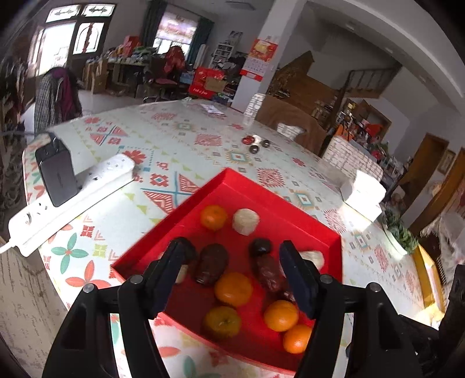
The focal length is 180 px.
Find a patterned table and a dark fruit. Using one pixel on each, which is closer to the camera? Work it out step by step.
Patterned table: pixel (180, 145), depth ≈ 37.5 cm
Dark fruit: pixel (211, 263), depth ≈ 16.8 cm
Compare the depths: 16.8 < 37.5
Closer: dark fruit
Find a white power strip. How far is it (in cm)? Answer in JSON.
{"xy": [83, 200], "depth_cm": 16.8}
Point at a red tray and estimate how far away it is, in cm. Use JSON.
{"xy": [279, 201], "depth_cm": 28.4}
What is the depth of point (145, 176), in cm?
26.7
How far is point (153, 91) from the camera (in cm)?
268.5
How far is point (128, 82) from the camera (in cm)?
266.5
